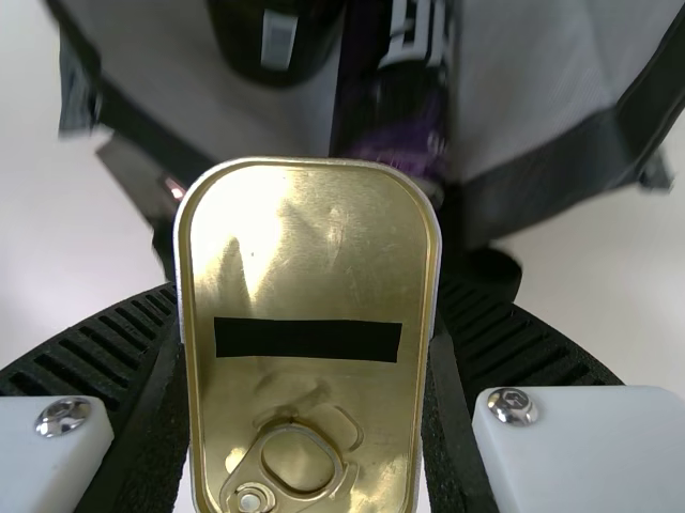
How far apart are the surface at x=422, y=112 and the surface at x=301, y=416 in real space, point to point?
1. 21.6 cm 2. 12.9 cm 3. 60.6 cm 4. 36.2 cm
2
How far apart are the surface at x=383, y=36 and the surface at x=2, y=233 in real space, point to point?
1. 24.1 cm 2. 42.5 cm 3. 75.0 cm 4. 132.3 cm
1
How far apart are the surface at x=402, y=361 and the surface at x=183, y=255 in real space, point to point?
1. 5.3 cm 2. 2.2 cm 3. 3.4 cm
1
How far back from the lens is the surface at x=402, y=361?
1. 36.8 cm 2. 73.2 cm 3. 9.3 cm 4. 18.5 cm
3
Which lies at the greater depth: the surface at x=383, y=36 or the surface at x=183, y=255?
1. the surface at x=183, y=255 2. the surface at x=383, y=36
2
